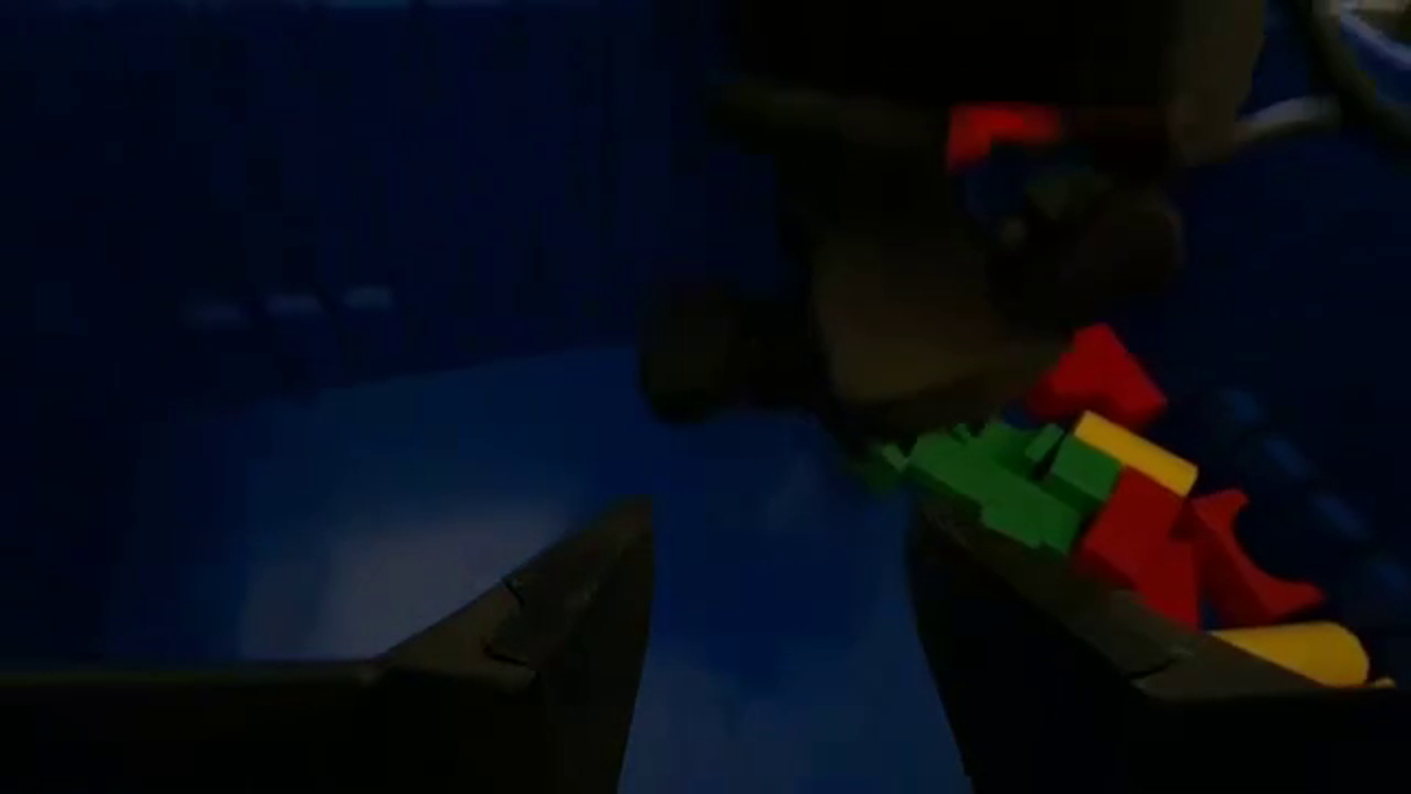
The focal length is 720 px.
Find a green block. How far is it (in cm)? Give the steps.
Position in the image: (1081, 481)
Endpoints: (1054, 463), (1110, 493)
Size in the image = sqrt((1110 - 1054)^2 + (493 - 463)^2) = 64 px
True size: about 3.0 cm
Distance = focal length * true size / size in the image = 720 * 3.0 / 64 = 33.8 cm
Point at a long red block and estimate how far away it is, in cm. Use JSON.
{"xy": [1257, 598], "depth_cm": 32.9}
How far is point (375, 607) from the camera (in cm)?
30.5
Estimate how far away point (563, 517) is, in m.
0.341
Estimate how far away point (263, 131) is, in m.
0.254
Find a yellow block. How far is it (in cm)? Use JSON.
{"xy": [1099, 433], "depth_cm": 37.6}
